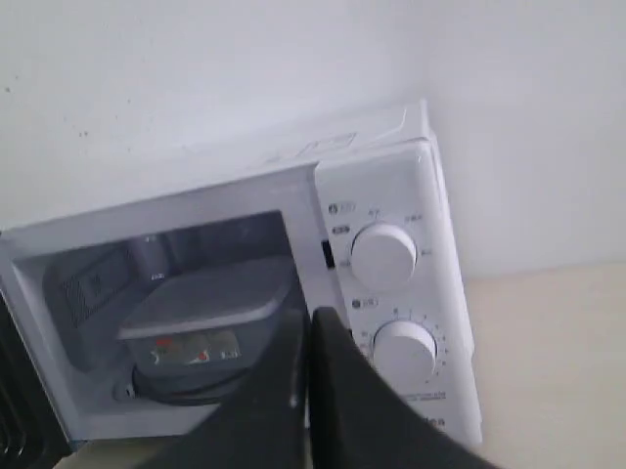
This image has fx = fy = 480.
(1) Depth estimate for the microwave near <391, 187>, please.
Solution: I'd estimate 31.9 centimeters.
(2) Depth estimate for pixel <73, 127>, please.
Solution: I'd estimate 70.9 centimeters.
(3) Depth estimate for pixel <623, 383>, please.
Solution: I'd estimate 41.1 centimeters.
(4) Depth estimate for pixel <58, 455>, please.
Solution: I'd estimate 48.0 centimeters.
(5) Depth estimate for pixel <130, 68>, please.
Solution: I'd estimate 65.9 centimeters.
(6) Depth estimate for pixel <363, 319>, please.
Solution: I'd estimate 35.3 centimeters.
